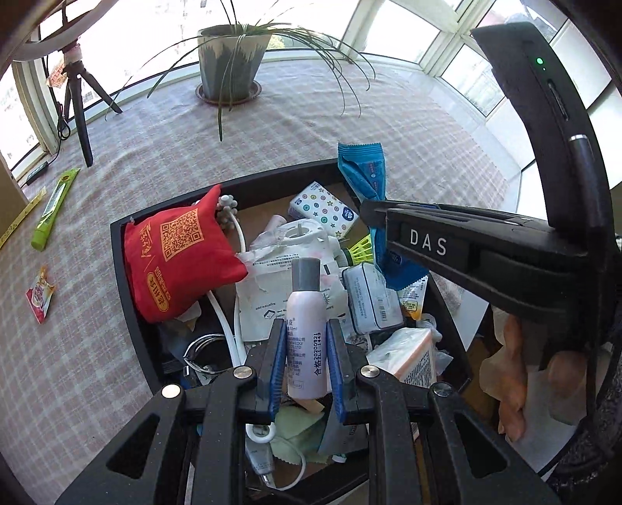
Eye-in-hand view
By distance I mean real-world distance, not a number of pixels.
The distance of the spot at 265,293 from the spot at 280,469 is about 0.194 m.
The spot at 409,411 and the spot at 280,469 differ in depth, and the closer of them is the spot at 409,411.
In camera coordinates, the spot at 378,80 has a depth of 0.584 m.
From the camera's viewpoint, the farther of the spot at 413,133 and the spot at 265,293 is the spot at 413,133.
